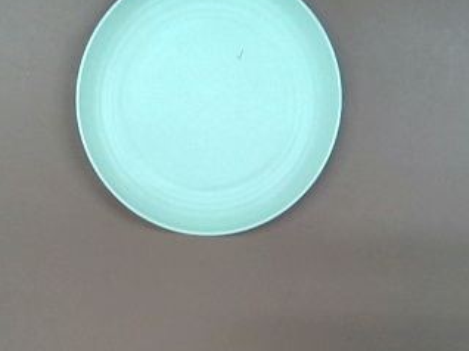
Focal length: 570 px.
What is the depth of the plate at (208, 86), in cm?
49.0
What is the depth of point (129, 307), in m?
0.551
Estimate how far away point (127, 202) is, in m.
0.510
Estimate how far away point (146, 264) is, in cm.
54.1
